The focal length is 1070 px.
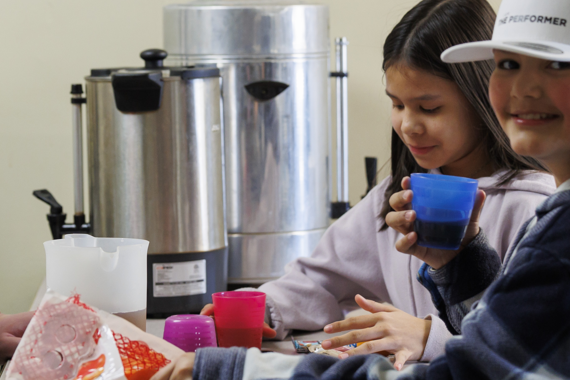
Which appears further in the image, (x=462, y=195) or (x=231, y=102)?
(x=231, y=102)

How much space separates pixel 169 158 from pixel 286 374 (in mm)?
824

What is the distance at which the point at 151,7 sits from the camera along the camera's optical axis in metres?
2.39

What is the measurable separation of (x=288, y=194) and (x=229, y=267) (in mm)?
171

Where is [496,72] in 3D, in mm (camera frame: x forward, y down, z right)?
(1113, -119, 210)

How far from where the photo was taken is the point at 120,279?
1.47 meters

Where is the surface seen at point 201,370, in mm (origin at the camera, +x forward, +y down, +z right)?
(998, 164, -78)

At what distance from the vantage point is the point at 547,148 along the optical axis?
1086 millimetres

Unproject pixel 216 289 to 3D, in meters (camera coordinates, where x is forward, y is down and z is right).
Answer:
(1.84, 0.17, -0.12)

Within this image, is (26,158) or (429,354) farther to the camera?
(26,158)

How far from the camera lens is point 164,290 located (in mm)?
1759

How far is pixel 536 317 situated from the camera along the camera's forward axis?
0.95 meters

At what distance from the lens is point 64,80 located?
238 cm

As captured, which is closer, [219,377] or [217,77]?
[219,377]

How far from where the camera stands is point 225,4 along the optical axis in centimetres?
197

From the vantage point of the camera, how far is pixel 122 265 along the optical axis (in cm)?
148

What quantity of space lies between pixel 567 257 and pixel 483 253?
356mm

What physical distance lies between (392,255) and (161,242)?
0.37 m

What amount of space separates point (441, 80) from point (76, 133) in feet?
2.18

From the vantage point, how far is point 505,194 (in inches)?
62.1

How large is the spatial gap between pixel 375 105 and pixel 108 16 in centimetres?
64

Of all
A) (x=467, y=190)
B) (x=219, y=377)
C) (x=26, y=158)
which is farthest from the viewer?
(x=26, y=158)

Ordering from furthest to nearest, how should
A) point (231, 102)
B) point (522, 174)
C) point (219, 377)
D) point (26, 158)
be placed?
point (26, 158)
point (231, 102)
point (522, 174)
point (219, 377)
